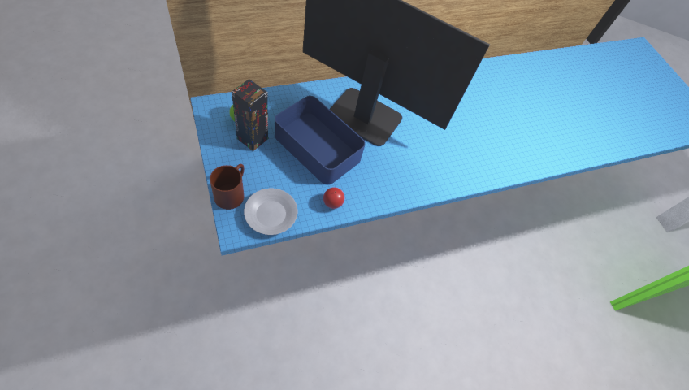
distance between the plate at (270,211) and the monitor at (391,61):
1.8 ft
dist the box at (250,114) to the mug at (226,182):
0.7 ft
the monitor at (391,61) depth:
4.1 ft
